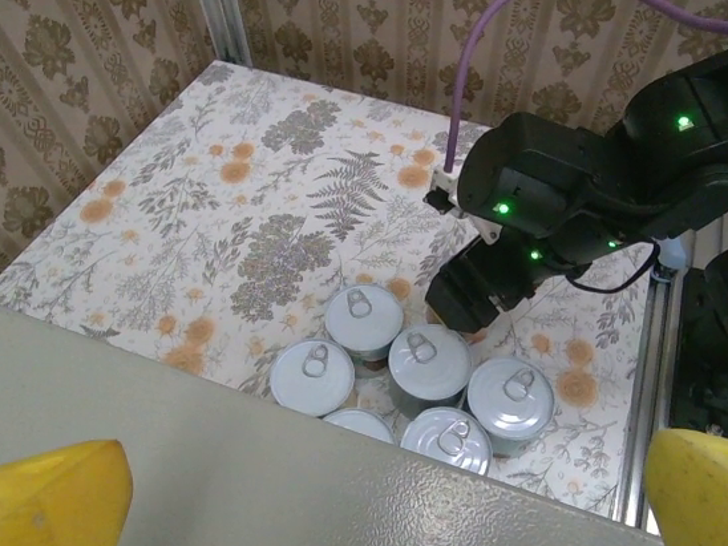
(1) Who's closer to the camera, the point at (432,421) or the point at (708,203)?
Solution: The point at (708,203)
(2) depth from camera for the point at (239,173)
Solution: 699 mm
(3) depth from camera for the point at (553,529)
Solution: 125 mm
